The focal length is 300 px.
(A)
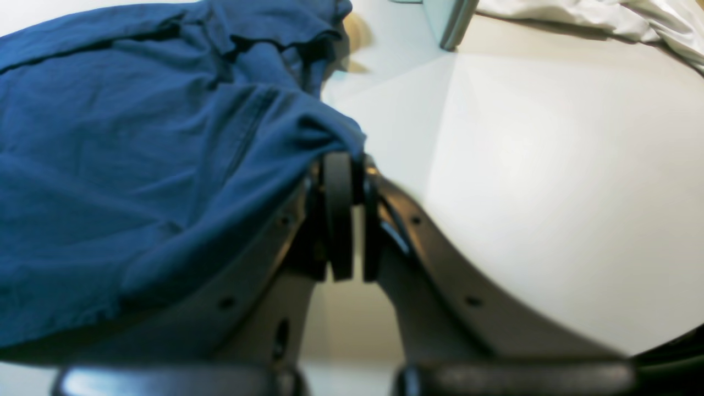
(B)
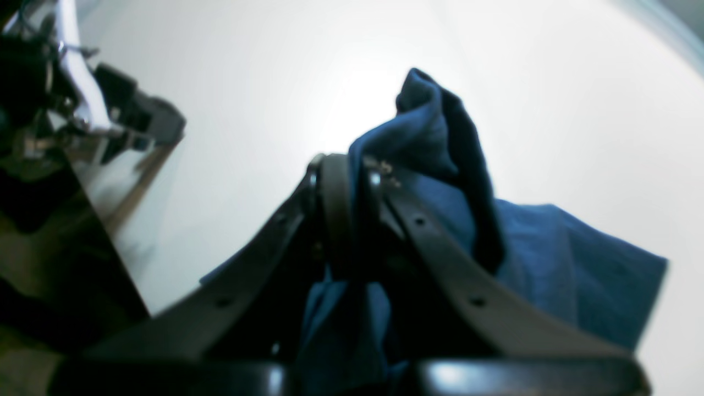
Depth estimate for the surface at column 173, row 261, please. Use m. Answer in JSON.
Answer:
{"estimate_m": 0.206}
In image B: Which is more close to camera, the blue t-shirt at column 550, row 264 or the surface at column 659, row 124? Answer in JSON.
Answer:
{"estimate": "blue t-shirt at column 550, row 264"}
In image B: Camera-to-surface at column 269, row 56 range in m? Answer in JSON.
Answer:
{"estimate_m": 0.298}
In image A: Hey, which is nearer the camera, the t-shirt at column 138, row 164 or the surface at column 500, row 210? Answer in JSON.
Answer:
{"estimate": "t-shirt at column 138, row 164"}
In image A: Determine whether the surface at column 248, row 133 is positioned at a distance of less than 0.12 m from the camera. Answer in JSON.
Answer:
{"estimate": false}
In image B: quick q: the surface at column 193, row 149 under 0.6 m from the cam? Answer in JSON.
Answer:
{"estimate": true}
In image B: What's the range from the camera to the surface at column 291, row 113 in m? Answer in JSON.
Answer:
{"estimate_m": 0.270}
